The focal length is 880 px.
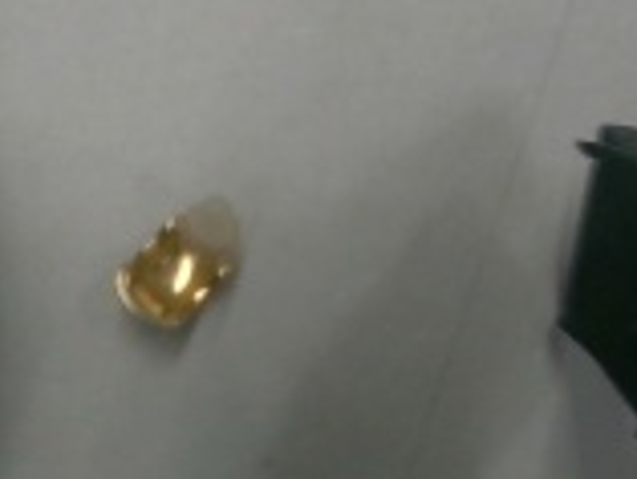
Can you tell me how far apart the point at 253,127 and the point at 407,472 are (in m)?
0.044

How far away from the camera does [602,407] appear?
107 millimetres

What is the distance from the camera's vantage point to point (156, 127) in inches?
4.09

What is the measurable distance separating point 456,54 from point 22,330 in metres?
0.062

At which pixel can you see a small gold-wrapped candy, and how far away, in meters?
[172,265], 0.097 meters

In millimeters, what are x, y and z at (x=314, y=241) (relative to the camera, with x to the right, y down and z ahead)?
(-1, 0, 104)

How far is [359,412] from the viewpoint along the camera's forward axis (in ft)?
0.334

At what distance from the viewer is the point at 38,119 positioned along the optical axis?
0.334 feet

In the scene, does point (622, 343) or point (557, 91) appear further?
point (557, 91)

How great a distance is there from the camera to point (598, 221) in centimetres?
9.4

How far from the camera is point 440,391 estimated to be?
0.104 m

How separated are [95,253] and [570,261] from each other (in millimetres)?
56

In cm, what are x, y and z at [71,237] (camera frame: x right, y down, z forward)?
(-2.9, 0.0, 10.0)

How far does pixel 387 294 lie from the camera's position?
105mm

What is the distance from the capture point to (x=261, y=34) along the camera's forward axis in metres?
0.108
